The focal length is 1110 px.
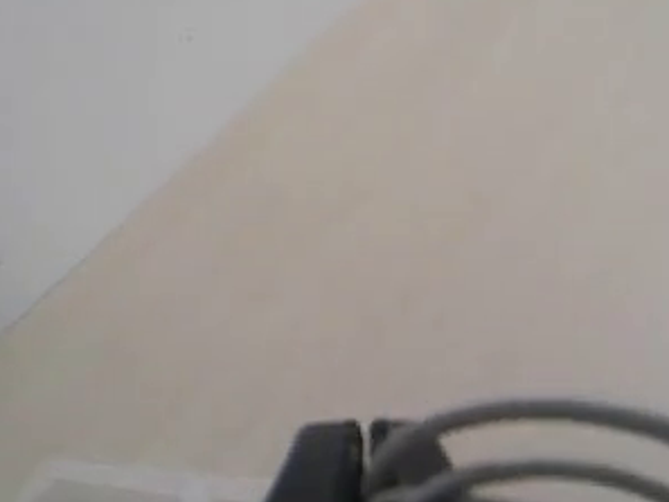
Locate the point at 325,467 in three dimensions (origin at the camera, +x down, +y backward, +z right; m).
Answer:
(0.020, -0.104, -0.001)

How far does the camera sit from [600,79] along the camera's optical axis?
29.60 inches

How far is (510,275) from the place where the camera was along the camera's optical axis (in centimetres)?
62.0

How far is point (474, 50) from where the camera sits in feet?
2.70

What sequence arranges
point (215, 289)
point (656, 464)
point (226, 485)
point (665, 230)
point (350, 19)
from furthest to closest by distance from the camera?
point (350, 19), point (215, 289), point (665, 230), point (226, 485), point (656, 464)

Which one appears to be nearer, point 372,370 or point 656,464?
point 656,464

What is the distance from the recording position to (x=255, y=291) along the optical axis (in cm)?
66.5

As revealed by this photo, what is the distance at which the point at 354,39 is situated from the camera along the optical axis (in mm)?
883

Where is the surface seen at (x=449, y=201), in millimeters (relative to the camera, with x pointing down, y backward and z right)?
(-31, -686, 71)

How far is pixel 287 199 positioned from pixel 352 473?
63.1cm

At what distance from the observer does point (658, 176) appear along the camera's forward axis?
2.150 ft

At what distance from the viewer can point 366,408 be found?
569 mm

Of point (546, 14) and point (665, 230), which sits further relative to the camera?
point (546, 14)

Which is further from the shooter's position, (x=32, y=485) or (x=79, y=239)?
(x=79, y=239)

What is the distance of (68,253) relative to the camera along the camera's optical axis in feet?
2.36

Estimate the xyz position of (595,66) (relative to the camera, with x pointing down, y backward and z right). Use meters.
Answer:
(-0.129, -0.765, 0.182)

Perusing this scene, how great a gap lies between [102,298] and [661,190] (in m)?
0.35

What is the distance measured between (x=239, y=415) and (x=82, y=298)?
0.550 feet

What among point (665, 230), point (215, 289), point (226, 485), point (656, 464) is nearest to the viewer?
point (656, 464)

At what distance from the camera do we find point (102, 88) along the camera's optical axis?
711 mm

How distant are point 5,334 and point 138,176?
5.48 inches

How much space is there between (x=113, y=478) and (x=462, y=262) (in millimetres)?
226

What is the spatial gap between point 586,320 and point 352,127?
10.44 inches
